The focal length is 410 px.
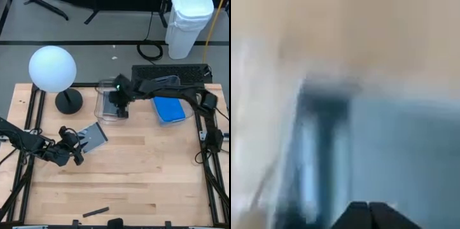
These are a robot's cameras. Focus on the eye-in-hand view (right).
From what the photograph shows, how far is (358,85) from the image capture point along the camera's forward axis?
0.730ft

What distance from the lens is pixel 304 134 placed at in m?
0.208

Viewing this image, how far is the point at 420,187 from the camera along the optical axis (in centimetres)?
21.1

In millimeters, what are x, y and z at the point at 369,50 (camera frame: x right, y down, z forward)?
(12, -34, 230)

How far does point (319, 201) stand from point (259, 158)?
0.036 meters

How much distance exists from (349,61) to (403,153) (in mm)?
56

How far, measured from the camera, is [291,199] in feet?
0.645

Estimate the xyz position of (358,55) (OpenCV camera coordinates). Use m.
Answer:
(0.007, -0.031, 0.228)

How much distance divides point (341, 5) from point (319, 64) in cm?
3.8

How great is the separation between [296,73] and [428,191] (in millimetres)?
91

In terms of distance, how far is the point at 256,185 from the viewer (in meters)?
0.196

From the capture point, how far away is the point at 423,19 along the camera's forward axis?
9.57 inches

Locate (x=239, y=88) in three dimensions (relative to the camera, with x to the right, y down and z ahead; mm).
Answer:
(-54, -13, 209)

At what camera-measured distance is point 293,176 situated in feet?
0.658

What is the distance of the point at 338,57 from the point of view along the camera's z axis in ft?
0.739

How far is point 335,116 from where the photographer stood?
0.703 ft

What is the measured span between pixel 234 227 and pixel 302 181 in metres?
0.039

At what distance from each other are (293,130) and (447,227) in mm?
91
